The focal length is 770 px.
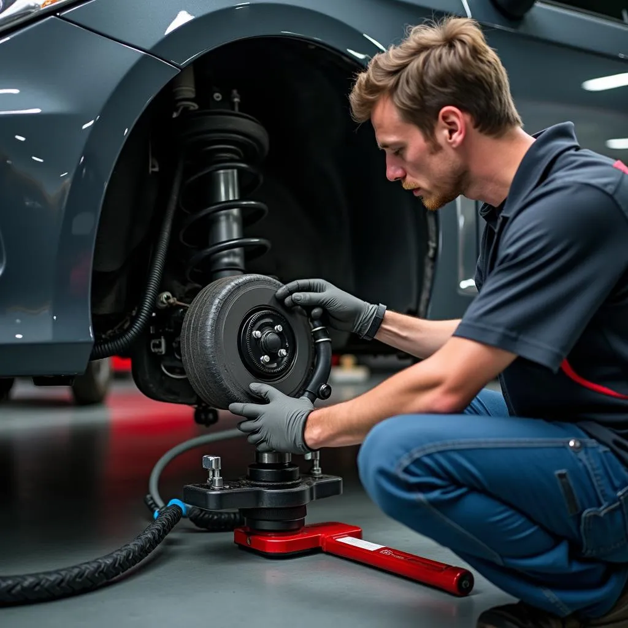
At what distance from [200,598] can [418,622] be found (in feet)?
1.25

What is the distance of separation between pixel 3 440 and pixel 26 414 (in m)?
1.01

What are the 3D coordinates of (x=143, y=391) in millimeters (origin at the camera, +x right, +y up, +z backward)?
(-410, -187, -1858)

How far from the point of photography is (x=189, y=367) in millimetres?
1580

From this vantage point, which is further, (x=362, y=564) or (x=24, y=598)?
(x=362, y=564)

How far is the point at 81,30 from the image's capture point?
1.41 metres

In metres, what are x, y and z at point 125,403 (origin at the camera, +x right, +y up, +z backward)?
(-1.18, -0.56, -4.84)

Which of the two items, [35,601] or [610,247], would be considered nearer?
[610,247]

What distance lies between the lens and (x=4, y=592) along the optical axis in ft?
4.15

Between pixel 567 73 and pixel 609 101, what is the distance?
0.62 feet

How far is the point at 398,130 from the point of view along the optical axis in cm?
135

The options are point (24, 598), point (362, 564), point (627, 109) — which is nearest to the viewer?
point (24, 598)

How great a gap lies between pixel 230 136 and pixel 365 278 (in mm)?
646

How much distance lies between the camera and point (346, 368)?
7336 millimetres

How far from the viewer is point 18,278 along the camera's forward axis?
1.39 m

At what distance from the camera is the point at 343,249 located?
224cm

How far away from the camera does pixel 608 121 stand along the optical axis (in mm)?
2199

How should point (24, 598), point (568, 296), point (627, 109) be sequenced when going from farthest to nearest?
point (627, 109) > point (24, 598) > point (568, 296)

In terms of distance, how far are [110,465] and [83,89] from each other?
159cm

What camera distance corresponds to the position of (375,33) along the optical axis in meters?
1.73

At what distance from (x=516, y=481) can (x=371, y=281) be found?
1.16m

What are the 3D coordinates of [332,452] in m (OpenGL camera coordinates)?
(0.07, -0.52, -2.92)

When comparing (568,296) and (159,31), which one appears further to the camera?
(159,31)
